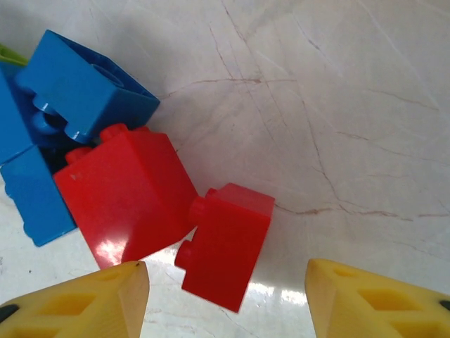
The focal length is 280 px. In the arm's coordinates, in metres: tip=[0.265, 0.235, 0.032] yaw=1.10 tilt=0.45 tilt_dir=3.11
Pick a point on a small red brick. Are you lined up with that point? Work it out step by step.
Small red brick: at (226, 244)
Where the gripper would land: (226, 274)
Offset right in the image ≈ 0.002 m
Offset up in the image ≈ 0.013 m
Image right, in the arm's axes = (cos(yaw), sin(yaw)) = (cos(1.10), sin(1.10)) = (0.454, 0.891)
Image up, in the arm's axes = (-sin(yaw), cos(yaw)) = (-0.891, 0.454)
Move = offset right × image right + offset up × image up = 0.002 × (0.454, 0.891) + 0.013 × (-0.891, 0.454) = (-0.011, 0.008) m
Goal = tip + move = (0.265, 0.235) + (-0.011, 0.008) = (0.254, 0.243) m
Length of the move = √((-0.011)² + 0.008²) = 0.014 m
Lined up (within 0.02 m)? 0.014 < 0.02, so yes
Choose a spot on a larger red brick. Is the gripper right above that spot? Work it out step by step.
Larger red brick: at (125, 199)
Where the gripper would land: (226, 274)
Offset right in the image ≈ -0.029 m
Offset up in the image ≈ 0.027 m
Image right, in the arm's axes = (cos(yaw), sin(yaw)) = (cos(1.10), sin(1.10)) = (0.454, 0.891)
Image up, in the arm's axes = (-sin(yaw), cos(yaw)) = (-0.891, 0.454)
Move = offset right × image right + offset up × image up = -0.029 × (0.454, 0.891) + 0.027 × (-0.891, 0.454) = (-0.037, -0.014) m
Goal = tip + move = (0.265, 0.235) + (-0.037, -0.014) = (0.228, 0.221) m
Length of the move = √((-0.037)² + (-0.014)²) = 0.040 m
Lined up (within 0.02 m)? 0.040 ≥ 0.02, so no
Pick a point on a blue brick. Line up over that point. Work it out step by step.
Blue brick: at (83, 86)
Where the gripper would land: (226, 274)
Offset right in the image ≈ -0.042 m
Offset up in the image ≈ 0.061 m
Image right, in the arm's axes = (cos(yaw), sin(yaw)) = (cos(1.10), sin(1.10)) = (0.454, 0.891)
Image up, in the arm's axes = (-sin(yaw), cos(yaw)) = (-0.891, 0.454)
Move = offset right × image right + offset up × image up = -0.042 × (0.454, 0.891) + 0.061 × (-0.891, 0.454) = (-0.073, -0.010) m
Goal = tip + move = (0.265, 0.235) + (-0.073, -0.010) = (0.192, 0.225) m
Length of the move = √((-0.073)² + (-0.010)²) = 0.074 m
Already lined up (within 0.02 m)? 0.074 ≥ 0.02, so no
